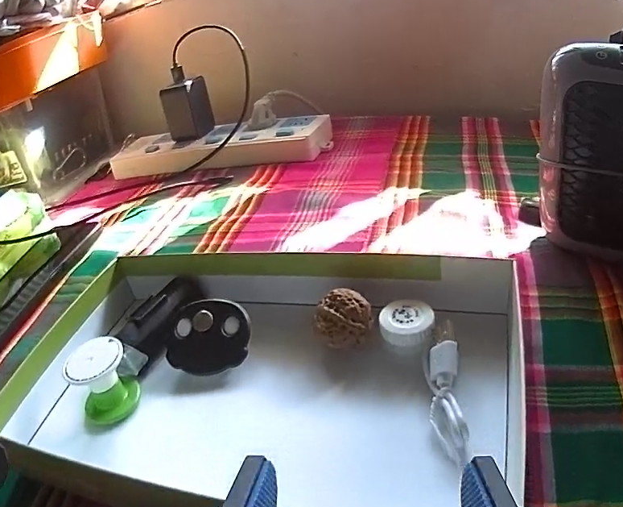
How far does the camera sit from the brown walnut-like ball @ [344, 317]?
23.1 cm
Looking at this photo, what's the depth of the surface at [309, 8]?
56.2 cm
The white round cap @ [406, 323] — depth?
22.6 cm
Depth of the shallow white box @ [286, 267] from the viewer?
27.2 cm
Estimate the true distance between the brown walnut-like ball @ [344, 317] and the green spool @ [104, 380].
12.2 cm
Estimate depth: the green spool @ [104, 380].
22.3 cm
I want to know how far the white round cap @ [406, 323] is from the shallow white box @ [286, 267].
7.8 cm
